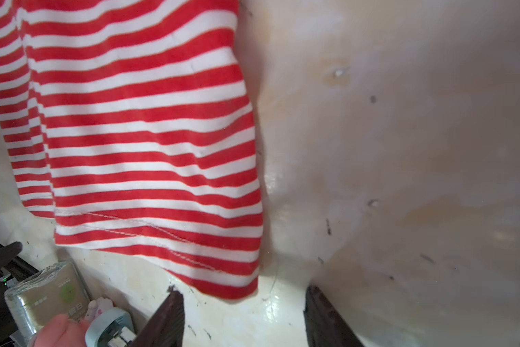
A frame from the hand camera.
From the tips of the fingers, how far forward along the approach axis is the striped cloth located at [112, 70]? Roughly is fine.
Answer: 0.04 m
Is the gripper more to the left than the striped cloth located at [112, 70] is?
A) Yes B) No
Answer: B
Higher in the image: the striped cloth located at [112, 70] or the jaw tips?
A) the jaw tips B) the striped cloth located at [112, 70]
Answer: B
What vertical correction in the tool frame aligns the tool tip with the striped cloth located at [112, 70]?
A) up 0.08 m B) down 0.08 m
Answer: A
